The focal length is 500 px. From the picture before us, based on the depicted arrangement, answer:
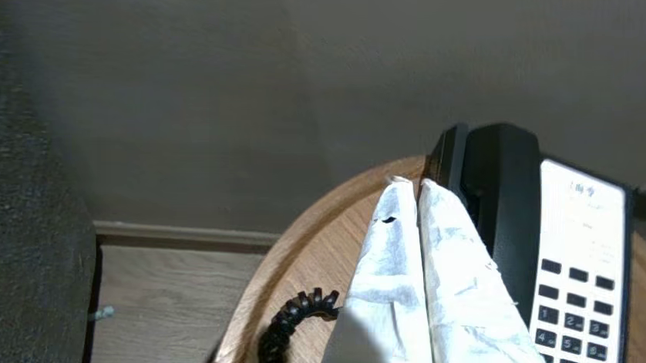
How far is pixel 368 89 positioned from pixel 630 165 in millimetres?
403

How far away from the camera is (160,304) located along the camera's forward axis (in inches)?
32.87

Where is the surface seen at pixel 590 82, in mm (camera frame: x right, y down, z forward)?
(253, -94, 456)

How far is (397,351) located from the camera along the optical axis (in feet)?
0.256

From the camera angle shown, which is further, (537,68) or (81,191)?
(81,191)

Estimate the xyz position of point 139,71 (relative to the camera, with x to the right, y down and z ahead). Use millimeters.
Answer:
(-149, -90, 431)

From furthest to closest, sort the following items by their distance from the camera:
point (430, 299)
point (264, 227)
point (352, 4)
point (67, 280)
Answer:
point (264, 227) > point (67, 280) > point (352, 4) > point (430, 299)

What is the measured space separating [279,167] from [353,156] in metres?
0.091

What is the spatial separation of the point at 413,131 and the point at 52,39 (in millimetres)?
331

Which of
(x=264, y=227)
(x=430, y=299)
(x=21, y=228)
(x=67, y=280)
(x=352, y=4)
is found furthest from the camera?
(x=264, y=227)

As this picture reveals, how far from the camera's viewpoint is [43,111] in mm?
479

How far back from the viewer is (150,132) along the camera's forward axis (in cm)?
52.1

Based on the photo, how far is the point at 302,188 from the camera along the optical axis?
669 millimetres

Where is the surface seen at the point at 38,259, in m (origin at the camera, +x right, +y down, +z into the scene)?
(-0.263, 0.073, 0.482)

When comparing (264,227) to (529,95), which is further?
(264,227)

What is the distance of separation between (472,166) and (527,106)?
0.219 metres

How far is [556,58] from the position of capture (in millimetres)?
425

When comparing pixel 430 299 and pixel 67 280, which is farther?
pixel 67 280

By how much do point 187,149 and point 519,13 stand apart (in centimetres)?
35.9

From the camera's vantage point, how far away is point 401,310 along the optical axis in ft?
0.277

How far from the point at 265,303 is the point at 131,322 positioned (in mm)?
590

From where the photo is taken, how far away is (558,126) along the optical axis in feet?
1.737

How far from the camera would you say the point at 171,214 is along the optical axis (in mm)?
750
